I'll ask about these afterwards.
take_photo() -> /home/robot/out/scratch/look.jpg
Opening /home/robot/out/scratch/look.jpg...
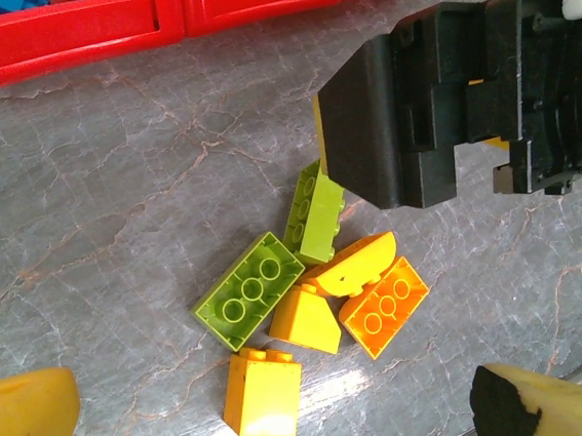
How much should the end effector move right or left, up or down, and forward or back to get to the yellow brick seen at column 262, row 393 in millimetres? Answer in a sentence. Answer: My fingers reach the yellow brick seen at column 262, row 393 once I move 4 mm left, 94 mm down and 85 mm forward.
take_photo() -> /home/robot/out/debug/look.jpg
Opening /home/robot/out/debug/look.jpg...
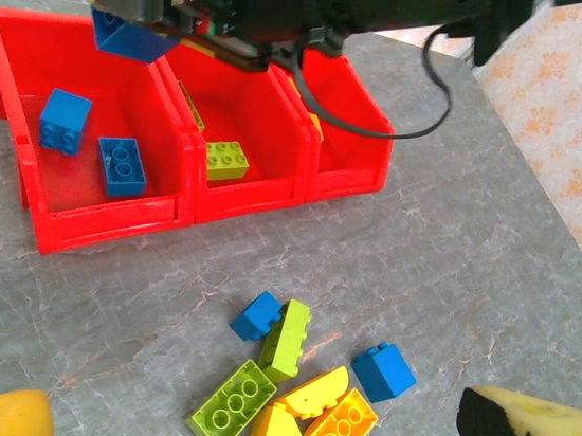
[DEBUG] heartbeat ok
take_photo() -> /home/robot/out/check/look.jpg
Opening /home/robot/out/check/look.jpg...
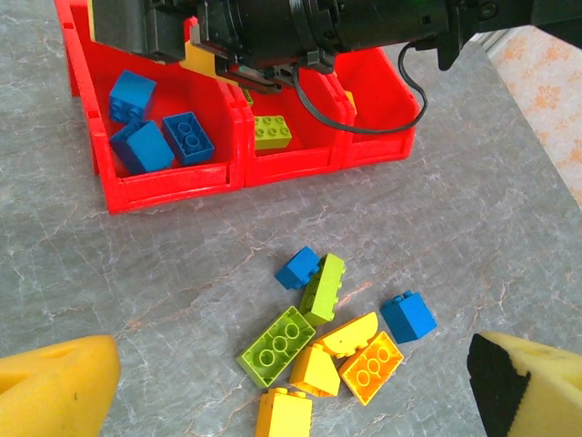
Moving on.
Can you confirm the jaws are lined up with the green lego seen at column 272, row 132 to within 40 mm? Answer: Yes
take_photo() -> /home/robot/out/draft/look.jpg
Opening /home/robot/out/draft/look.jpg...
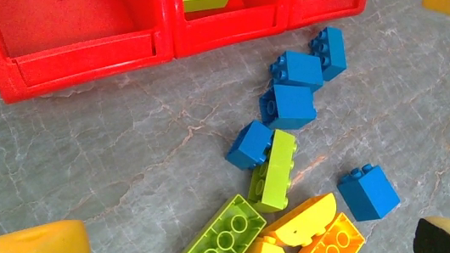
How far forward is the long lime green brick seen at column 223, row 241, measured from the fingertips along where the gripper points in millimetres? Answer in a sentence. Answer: Along the tool axis, the long lime green brick seen at column 223, row 241 sits beyond the tool tip by 112 mm.
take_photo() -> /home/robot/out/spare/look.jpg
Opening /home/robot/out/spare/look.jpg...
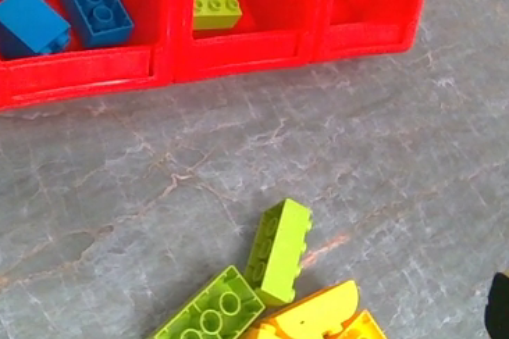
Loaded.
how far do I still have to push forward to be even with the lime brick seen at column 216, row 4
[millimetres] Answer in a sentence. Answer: Measured along the approach axis, the fingertips are short of the lime brick seen at column 216, row 4 by 341 mm.
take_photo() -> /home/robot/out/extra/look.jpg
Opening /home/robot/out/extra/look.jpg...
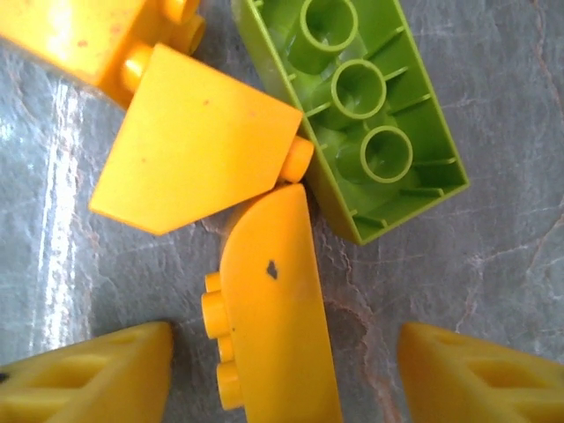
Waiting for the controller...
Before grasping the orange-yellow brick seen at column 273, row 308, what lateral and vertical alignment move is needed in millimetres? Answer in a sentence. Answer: The gripper is lined up with the orange-yellow brick seen at column 273, row 308 once it moves 3 mm left and 26 mm up.
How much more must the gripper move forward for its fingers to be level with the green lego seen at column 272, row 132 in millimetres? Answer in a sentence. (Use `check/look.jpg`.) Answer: Ignoring sideways offset, the green lego seen at column 272, row 132 is ahead of the fingertips along the gripper's axis by 326 mm.
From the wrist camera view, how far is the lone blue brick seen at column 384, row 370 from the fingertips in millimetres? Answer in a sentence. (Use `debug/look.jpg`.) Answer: From the end effector fingertips to the lone blue brick seen at column 384, row 370 it is 294 mm.
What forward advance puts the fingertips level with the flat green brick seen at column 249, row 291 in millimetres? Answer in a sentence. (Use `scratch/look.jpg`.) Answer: The approach-axis offset between the TCP and the flat green brick seen at column 249, row 291 is 130 mm.
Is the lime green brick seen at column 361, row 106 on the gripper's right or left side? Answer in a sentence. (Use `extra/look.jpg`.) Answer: To grasp the lime green brick seen at column 361, row 106, the jaws have to slide right.
